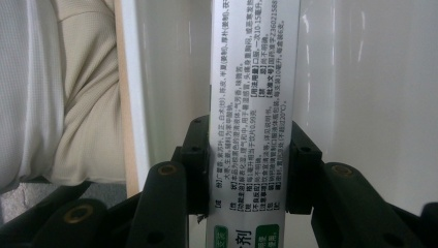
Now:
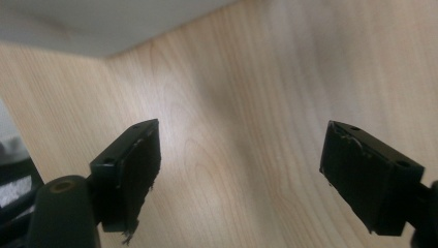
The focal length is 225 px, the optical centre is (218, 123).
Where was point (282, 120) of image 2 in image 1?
out of view
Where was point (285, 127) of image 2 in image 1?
out of view
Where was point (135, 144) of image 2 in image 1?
on the gripper
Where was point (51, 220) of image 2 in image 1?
on the gripper
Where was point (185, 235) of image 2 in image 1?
out of view
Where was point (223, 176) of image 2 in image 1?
out of view
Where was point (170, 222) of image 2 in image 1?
out of view
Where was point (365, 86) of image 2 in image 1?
out of view
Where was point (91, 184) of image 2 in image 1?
on the gripper
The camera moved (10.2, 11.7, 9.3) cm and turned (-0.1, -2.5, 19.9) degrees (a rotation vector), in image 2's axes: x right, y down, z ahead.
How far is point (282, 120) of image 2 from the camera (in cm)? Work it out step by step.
In image 1: out of view, so can't triangulate
Depth by eye ~ 17.3 cm
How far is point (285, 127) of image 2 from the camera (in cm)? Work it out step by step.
In image 1: out of view, so can't triangulate
Depth by eye ~ 17.4 cm
